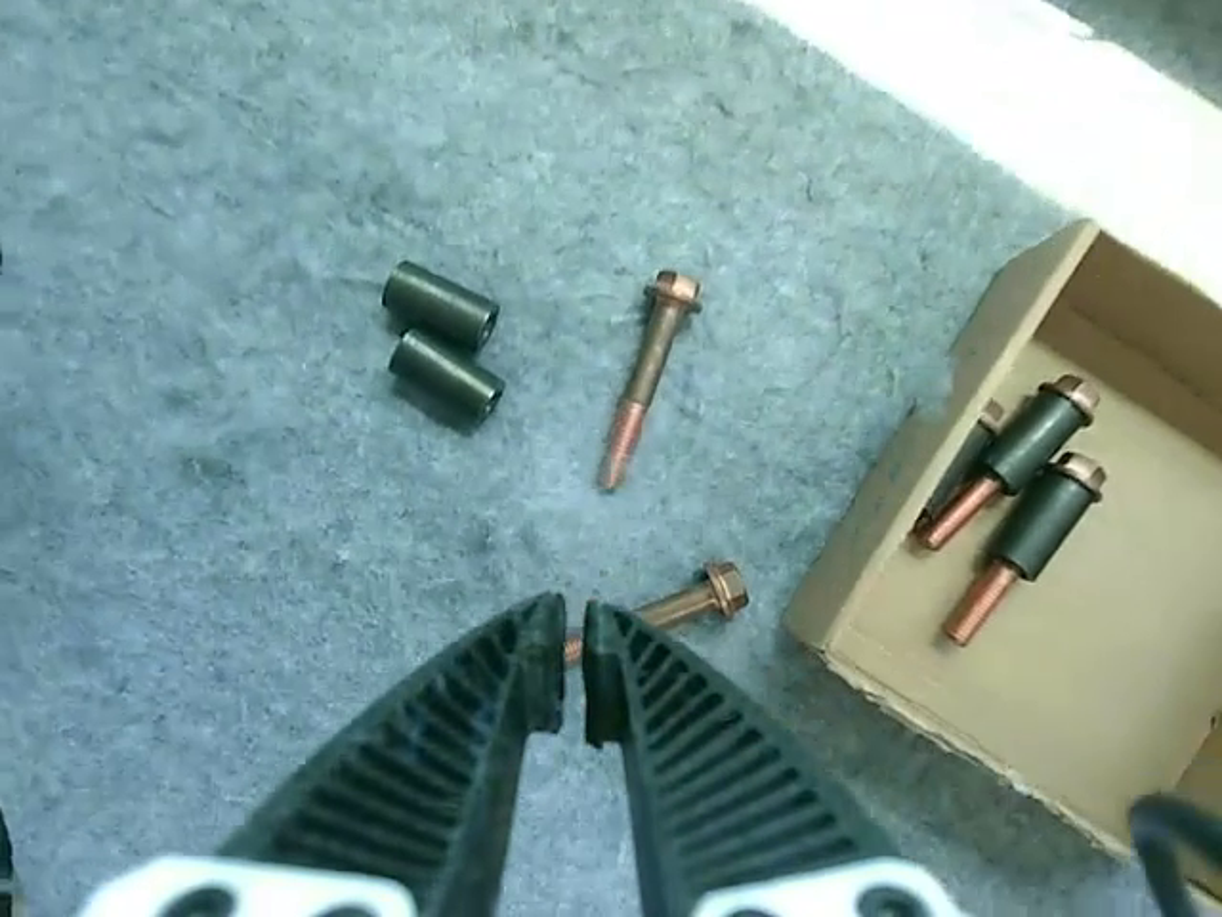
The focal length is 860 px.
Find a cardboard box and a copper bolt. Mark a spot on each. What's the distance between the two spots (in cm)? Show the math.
Cardboard box: pixel (1083, 692), depth: about 29.7 cm
Copper bolt: pixel (676, 295), depth: about 28.3 cm
Offset across the image: about 19.4 cm
Depth offset = 29.7 - 28.3 = 1.4 cm
Distance = sqrt(offset across the image^2 + depth offset^2) = sqrt(19.4^2 + 1.4^2) = 19.5 cm
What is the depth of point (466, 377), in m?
0.277
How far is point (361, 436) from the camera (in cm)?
28.8
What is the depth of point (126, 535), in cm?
28.0
